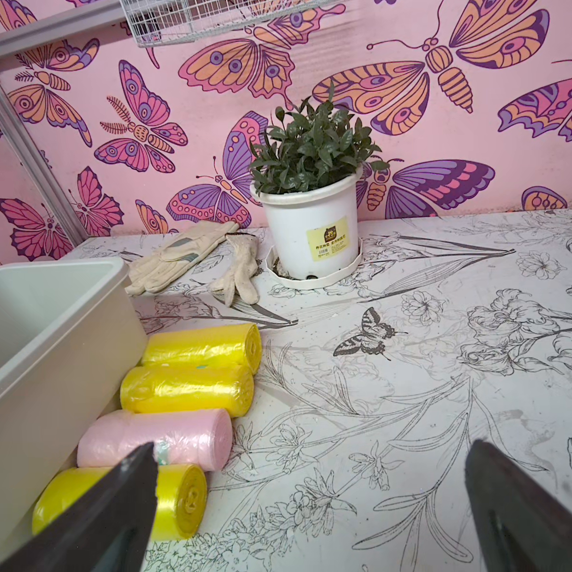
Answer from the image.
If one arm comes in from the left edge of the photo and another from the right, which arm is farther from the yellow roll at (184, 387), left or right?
right
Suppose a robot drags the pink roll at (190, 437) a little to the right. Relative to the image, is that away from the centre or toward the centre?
toward the centre
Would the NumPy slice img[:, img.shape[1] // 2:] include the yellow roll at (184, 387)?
no
